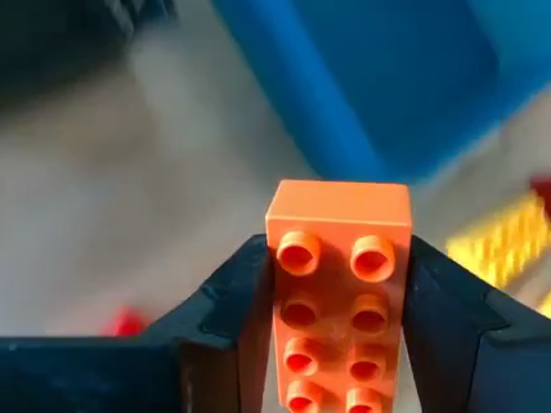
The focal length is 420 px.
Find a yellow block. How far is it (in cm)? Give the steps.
Position in the image: (506, 241)
Edges: (489, 218), (520, 273)
Span in pixels = sqrt((520 - 489)^2 + (273 - 218)^2) = 63 px
Real span ≈ 3.6 cm
Depth = focal length * real span / span in pixels = 420 * 3.6 / 63 = 24.0 cm
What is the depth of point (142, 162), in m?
0.198
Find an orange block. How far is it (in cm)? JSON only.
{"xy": [337, 224], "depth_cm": 8.9}
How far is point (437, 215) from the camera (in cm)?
25.1
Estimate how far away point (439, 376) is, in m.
0.073
